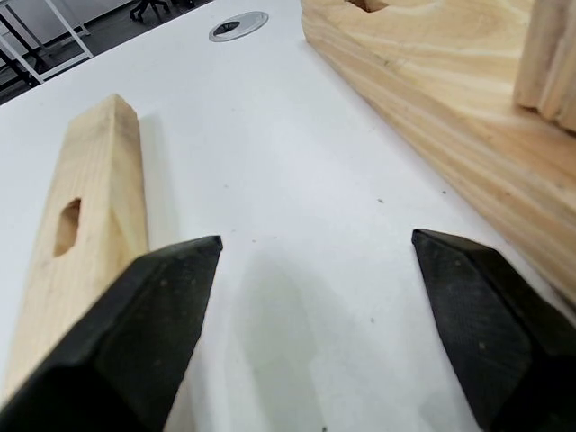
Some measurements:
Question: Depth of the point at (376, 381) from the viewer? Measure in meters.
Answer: about 0.085 meters

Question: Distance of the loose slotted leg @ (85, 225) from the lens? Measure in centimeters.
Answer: about 11.8 centimeters

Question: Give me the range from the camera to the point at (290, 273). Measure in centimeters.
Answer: about 11.2 centimeters

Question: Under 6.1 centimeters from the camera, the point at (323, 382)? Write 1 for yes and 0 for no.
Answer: 0

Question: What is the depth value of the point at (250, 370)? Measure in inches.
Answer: about 3.7 inches

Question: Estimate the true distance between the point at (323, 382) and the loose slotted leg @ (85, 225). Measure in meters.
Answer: about 0.116 meters

